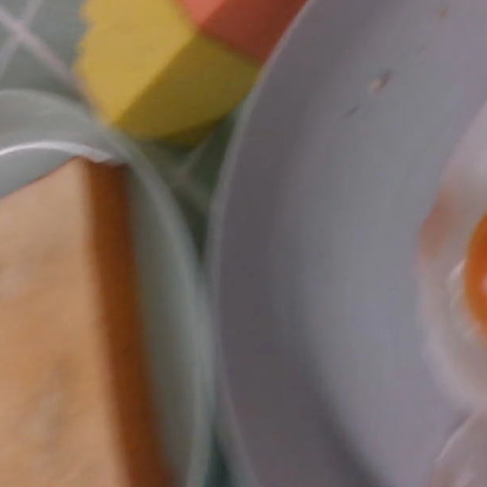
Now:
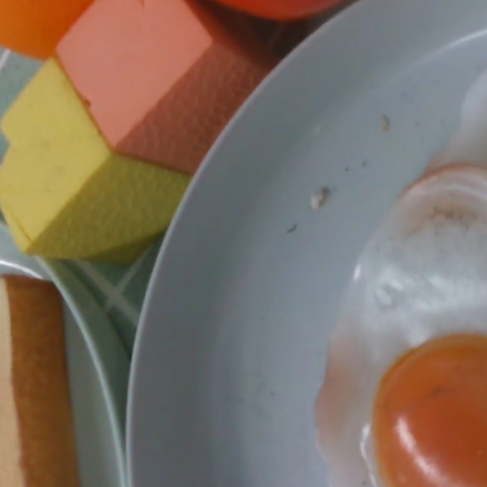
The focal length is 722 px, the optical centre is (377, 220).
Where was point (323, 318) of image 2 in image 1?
[386, 195]
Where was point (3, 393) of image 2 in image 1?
[81, 262]
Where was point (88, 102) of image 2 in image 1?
out of view
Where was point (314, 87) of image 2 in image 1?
out of view
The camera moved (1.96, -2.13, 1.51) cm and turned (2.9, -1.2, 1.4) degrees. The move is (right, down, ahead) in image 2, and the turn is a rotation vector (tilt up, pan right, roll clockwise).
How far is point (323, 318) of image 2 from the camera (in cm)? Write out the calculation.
Same point in image 1: (386, 195)
Lens distortion: small
Without the rotation = (386, 195) rotated by (-2.9, 1.2, -1.4) degrees = (401, 231)
Parallax in y = 231 − 318 = -87 px
Pixels from centre = 231 − 220 = 11 px
Depth = (focal length × move down − pixels from centre × move ahead) ÷ parallax = (722 × (-2.13) − 11 × 1.51) ÷ (-87) = (-1537.86 − 16.61) ÷ (-87) = -1554.47 ÷ (-87) = 17.9 cm
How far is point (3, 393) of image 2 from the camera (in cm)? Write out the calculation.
Same point in image 1: (81, 262)
Lens distortion: small
Without the rotation = (81, 262) rotated by (-2.9, 1.2, -1.4) degrees = (99, 305)
Parallax in x = 99 − 3 = 96 px
Pixels from centre = 99 − 377 = -278 px
Depth = (focal length × move right − pixels from centre × move ahead) ÷ parallax = (722 × 1.96 − (-278) × 1.51) ÷ 96 = (1415.12 − (-419.78)) ÷ 96 = 1834.9 ÷ 96 = 19.1 cm
